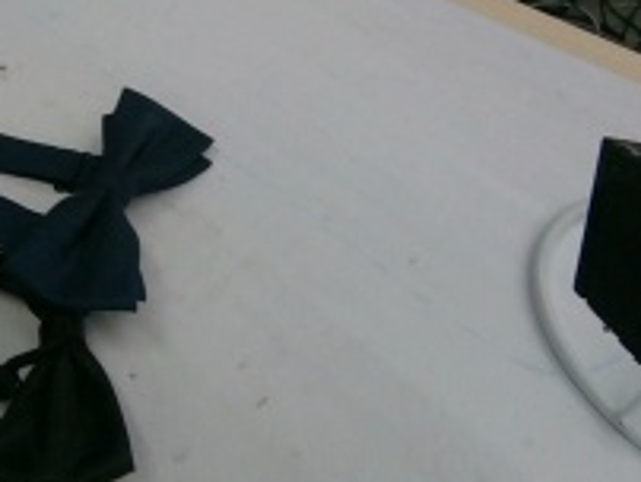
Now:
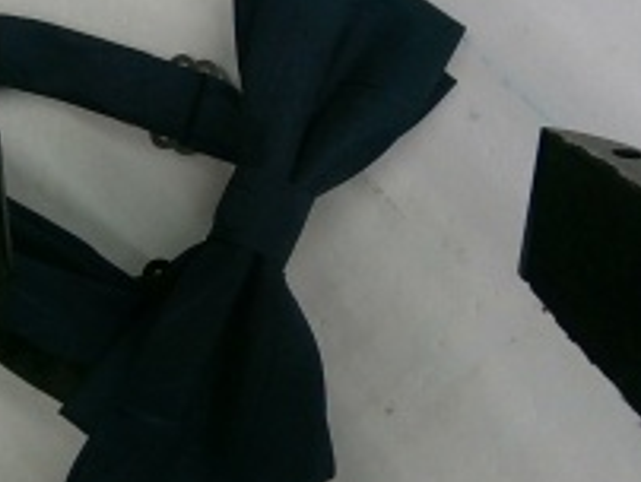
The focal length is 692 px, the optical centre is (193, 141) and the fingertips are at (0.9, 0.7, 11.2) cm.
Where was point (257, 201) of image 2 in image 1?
[107, 173]
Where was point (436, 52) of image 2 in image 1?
[199, 143]
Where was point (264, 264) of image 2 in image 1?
[112, 194]
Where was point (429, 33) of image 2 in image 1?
[195, 136]
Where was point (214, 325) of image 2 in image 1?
[82, 219]
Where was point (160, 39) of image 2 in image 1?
[62, 142]
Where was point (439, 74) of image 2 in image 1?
[202, 152]
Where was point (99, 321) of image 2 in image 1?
[17, 225]
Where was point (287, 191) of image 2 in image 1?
[123, 174]
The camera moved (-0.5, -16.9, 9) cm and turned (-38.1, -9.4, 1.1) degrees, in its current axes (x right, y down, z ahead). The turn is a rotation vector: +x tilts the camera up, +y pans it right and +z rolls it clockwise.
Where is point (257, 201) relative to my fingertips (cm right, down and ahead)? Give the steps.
Match in image 1: (107, 173)
Lens distortion: small
Without the rotation = (107, 173) rotated by (38.1, 9.4, -1.1) degrees = (215, -350)
Shift in y = -350 − 201 = -551 px
Pixels from centre = -350 − 141 = -491 px
Depth = (focal length × move down − pixels from centre × move ahead) / shift = (692 × (-16.9) − (-491) × 9) / (-551) = (-11694.8 − (-4419)) / (-551) = -7275.8 / (-551) = 13.2 cm
Right of the camera = (x − centre x) × depth / focal length = (257 − 193) × 13.2 / 692 = 1.2 cm
Down from the camera = (y − centre y) × depth / focal length = (201 − 141) × 13.2 / 692 = 1.1 cm
Offset = (right, down, depth) − fingertips = (1.2, 1.1, 13.2) − (0.9, 0.7, 11.2) = (0.3, 0.4, 2.0) cm
Between the fingers? no
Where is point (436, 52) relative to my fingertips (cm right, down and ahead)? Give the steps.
Match in image 1: (199, 143)
Lens distortion: small
Without the rotation = (199, 143) rotated by (38.1, 9.4, -1.1) degrees = (331, -407)
Shift in y = -407 − 52 = -459 px
Pixels from centre = -407 − 141 = -548 px
Depth = (focal length × move down − pixels from centre × move ahead) / shift = (692 × (-16.9) − (-548) × 9) / (-459) = (-11694.8 − (-4932)) / (-459) = -6762.8 / (-459) = 14.7 cm
Right of the camera = (x − centre x) × depth / focal length = (436 − 193) × 14.7 / 692 = 5.2 cm
Down from the camera = (y − centre y) × depth / focal length = (52 − 141) × 14.7 / 692 = -1.9 cm
Offset = (right, down, depth) − fingertips = (5.2, -1.9, 14.7) − (0.9, 0.7, 11.2) = (4.3, -2.6, 3.5) cm
Between the fingers? no
